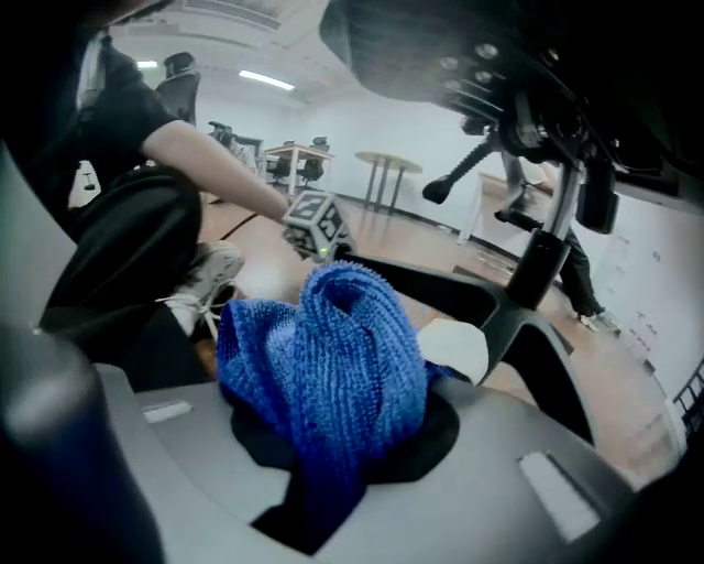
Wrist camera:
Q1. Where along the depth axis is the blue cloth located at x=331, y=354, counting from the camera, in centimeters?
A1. 6.2 centimeters

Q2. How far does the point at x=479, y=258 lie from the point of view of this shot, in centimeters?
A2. 117.3 centimeters

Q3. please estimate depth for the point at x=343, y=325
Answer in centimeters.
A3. 6.6 centimeters

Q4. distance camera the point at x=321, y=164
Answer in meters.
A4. 2.877 meters

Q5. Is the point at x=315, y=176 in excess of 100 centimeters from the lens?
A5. Yes

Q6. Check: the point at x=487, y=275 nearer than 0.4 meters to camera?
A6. No

